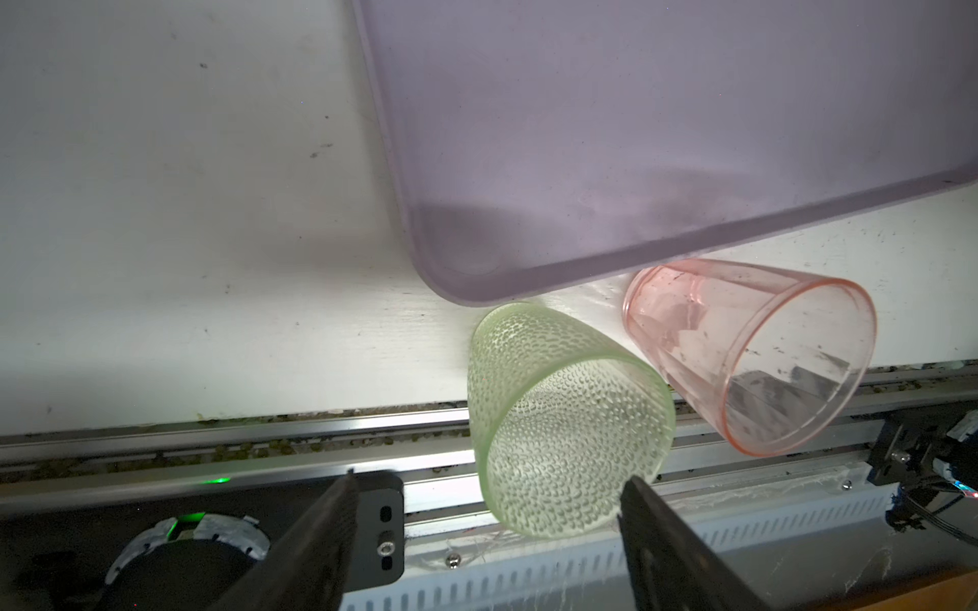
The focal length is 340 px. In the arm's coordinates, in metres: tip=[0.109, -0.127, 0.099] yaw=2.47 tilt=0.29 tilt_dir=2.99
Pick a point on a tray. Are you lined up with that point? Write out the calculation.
Tray: at (602, 138)
Going straight down, the gripper lands at: (468, 443)
Gap right in the picture ≈ 0.080 m
Gap up in the picture ≈ 0.093 m
Picture right, in the arm's axes = (cos(yaw), sin(yaw)) = (cos(2.47), sin(2.47)) = (-0.783, 0.622)
Picture up, in the arm's axes = (-sin(yaw), cos(yaw)) = (-0.622, -0.783)
Move = gap right × picture right + gap up × picture up = 0.080 × (-0.783, 0.622) + 0.093 × (-0.622, -0.783) = (-0.120, -0.023) m
Target = tip + move = (0.109, -0.127) + (-0.120, -0.023) = (-0.011, -0.150) m
Distance to move = √((-0.120)² + (-0.023)²) = 0.122 m
Lined up (within 0.02 m)? 0.122 ≥ 0.02, so no
